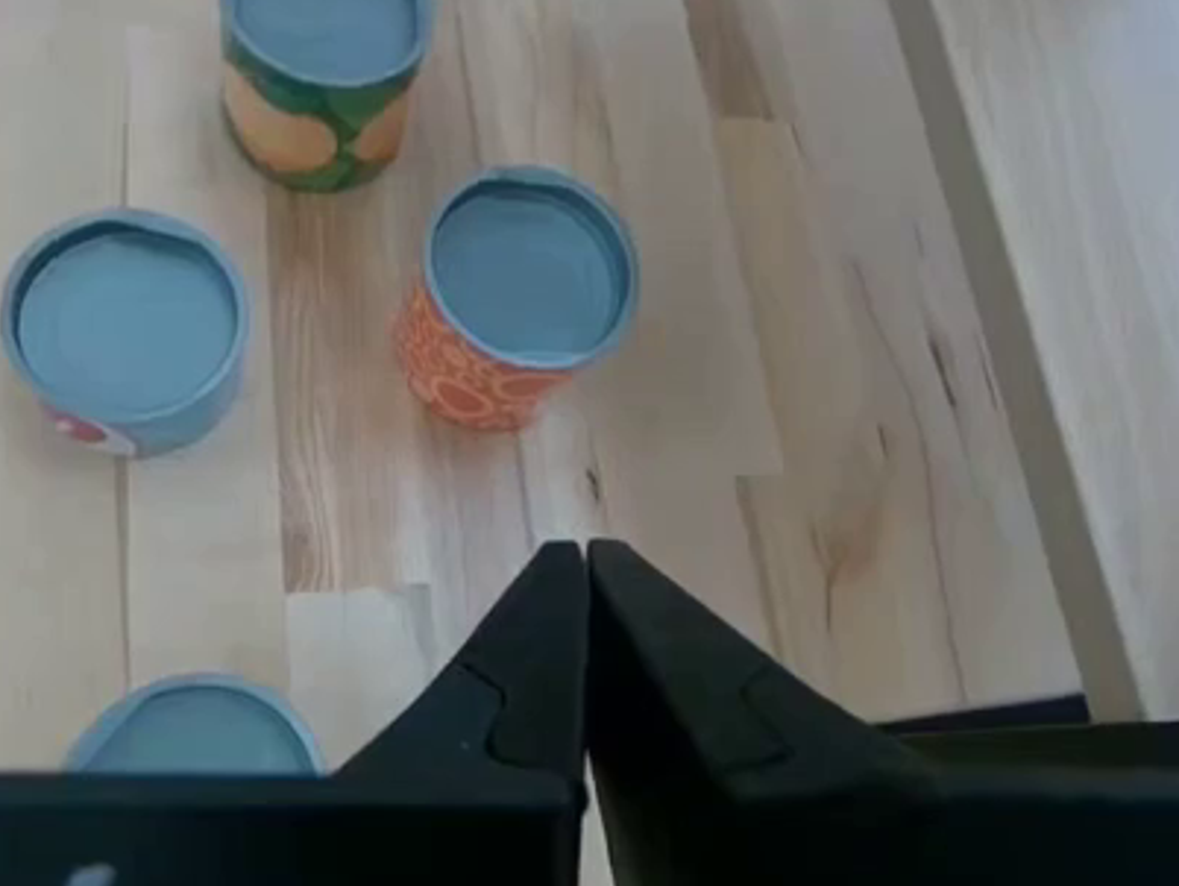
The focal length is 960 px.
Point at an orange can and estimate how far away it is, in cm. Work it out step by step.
Pixel: (520, 303)
Edges: (477, 427), (565, 178)
Apparent size = √((565 - 477)² + (427 - 178)²) = 264 px
Physical size ≈ 8.1 cm
Distance from the camera = focal length · physical size / apparent size = 960 · 8.1 / 264 = 29.5 cm
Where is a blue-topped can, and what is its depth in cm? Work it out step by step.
Pixel: (121, 288)
Edges: (0, 309), (240, 352)
Apparent size = √((240 - 0)² + (352 - 309)²) = 244 px
Physical size ≈ 6.4 cm
Distance from the camera = focal length · physical size / apparent size = 960 · 6.4 / 244 = 25.2 cm
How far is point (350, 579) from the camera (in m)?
0.288
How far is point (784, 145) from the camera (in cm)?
38.9
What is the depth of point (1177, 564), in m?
0.184
